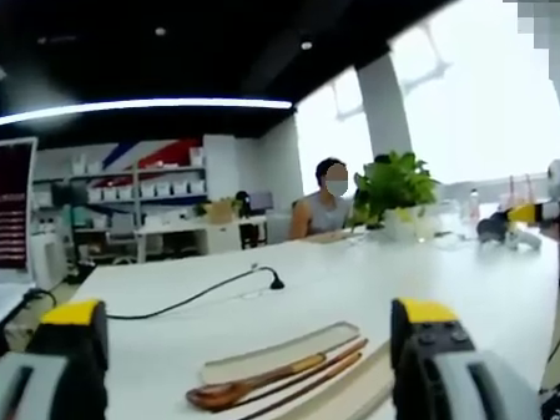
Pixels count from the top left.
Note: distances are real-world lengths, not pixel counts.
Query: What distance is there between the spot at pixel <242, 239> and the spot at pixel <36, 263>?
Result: 269.0 cm
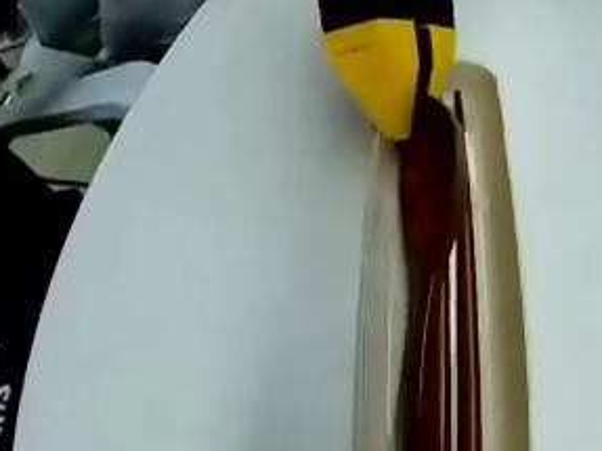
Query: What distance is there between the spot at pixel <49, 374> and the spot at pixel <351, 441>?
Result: 14.0 cm
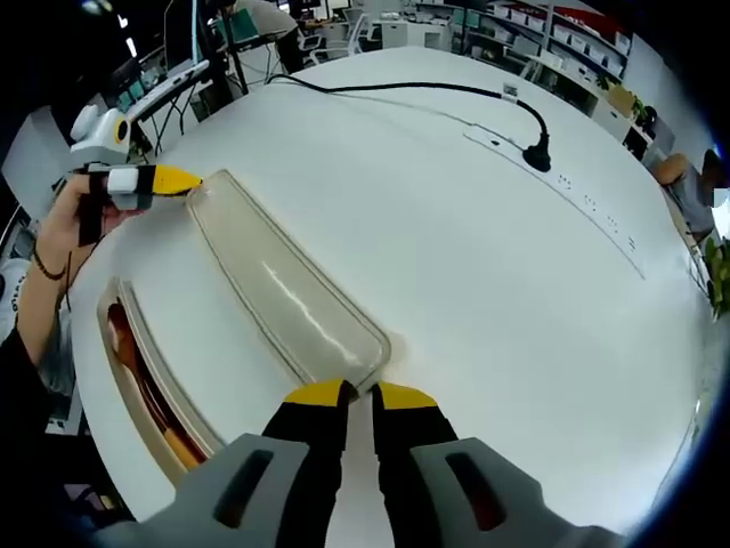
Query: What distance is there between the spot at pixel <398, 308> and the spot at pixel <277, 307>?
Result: 7.6 cm
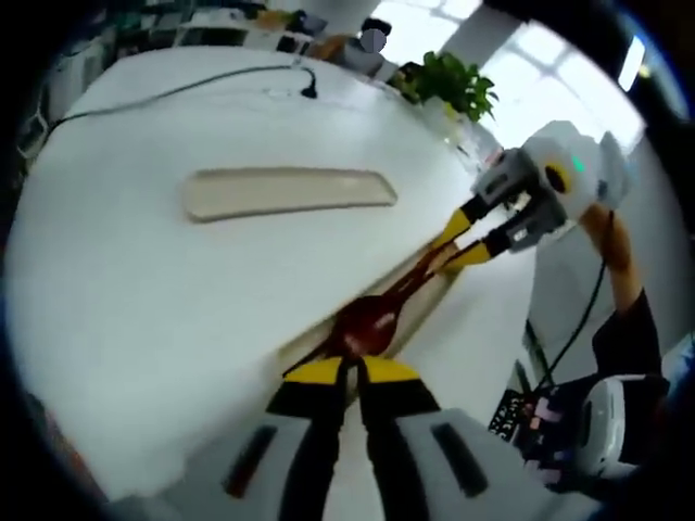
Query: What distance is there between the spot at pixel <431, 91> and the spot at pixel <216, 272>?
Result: 102.9 cm
